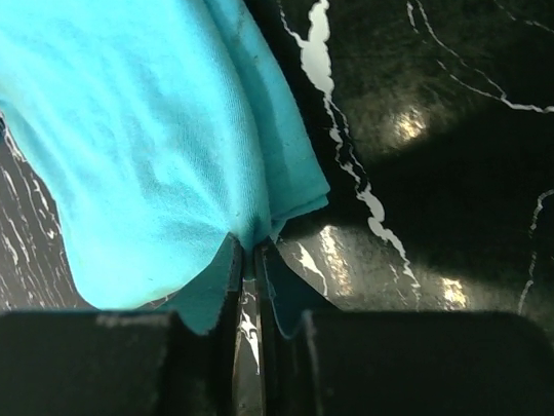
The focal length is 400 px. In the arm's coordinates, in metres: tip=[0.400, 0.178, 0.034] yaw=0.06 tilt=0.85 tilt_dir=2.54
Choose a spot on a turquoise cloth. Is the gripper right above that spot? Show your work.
Turquoise cloth: pixel (136, 82)
Where the gripper would land: (286, 221)
Offset right in the image ~ -0.055 m
Offset up in the image ~ 0.054 m
Image right, in the arm's axes = (cos(yaw), sin(yaw)) = (cos(0.06), sin(0.06)) = (0.998, 0.060)
Image up, in the arm's axes = (-sin(yaw), cos(yaw)) = (-0.060, 0.998)
Move = offset right * image right + offset up * image up = -0.055 * (0.998, 0.060) + 0.054 * (-0.060, 0.998) = (-0.058, 0.051) m
Target = tip + move = (0.400, 0.178) + (-0.058, 0.051) = (0.342, 0.229) m
Length of the move = sqrt((-0.058)**2 + 0.051**2) = 0.077 m
Lined up (within 0.02 m)? 0.077 >= 0.02, so no
